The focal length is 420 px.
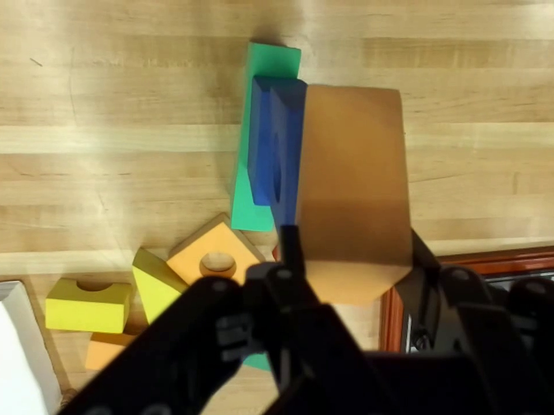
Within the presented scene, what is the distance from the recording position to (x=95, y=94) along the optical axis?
37.7cm

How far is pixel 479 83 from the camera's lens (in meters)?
0.413

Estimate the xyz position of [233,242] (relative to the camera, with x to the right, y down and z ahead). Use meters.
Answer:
(-0.043, 0.035, 0.421)

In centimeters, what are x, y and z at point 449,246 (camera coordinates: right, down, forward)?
(19.5, 4.4, 48.3)

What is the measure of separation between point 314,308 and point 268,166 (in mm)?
167

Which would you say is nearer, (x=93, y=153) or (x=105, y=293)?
(x=93, y=153)

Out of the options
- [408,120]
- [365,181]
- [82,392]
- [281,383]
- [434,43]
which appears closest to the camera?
[82,392]

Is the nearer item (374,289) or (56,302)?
(374,289)

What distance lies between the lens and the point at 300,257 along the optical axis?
13.9cm

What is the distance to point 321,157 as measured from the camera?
0.161 meters

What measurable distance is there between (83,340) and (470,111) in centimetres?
48.1

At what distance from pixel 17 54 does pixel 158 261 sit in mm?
225

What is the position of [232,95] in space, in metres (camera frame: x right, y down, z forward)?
(-0.041, -0.104, 0.390)

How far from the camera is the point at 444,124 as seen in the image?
0.425 metres

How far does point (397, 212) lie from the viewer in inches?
6.07

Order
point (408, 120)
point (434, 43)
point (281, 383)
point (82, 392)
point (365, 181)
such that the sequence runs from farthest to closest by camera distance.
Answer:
point (408, 120)
point (434, 43)
point (365, 181)
point (281, 383)
point (82, 392)

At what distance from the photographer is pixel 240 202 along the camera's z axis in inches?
13.71

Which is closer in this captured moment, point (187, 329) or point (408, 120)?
point (187, 329)

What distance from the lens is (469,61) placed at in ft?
1.325

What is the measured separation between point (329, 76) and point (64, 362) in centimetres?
42.8

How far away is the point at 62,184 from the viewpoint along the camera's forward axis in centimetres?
40.6

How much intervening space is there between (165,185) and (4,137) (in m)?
0.149

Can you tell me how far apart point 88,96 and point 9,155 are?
0.312ft
